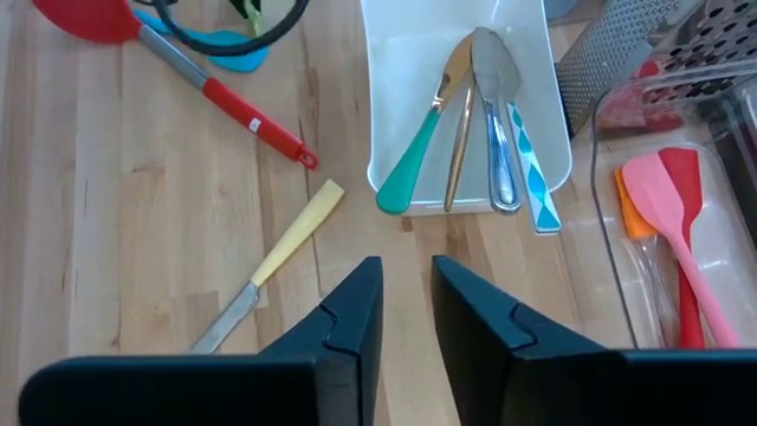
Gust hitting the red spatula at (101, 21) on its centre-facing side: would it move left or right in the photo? Left.
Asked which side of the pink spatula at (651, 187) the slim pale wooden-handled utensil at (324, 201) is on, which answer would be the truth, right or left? Left.
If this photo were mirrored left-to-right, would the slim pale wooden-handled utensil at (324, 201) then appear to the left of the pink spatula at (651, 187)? No.
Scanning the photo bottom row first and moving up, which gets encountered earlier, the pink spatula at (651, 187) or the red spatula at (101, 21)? The pink spatula.
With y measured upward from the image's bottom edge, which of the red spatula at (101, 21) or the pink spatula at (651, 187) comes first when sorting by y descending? The red spatula.
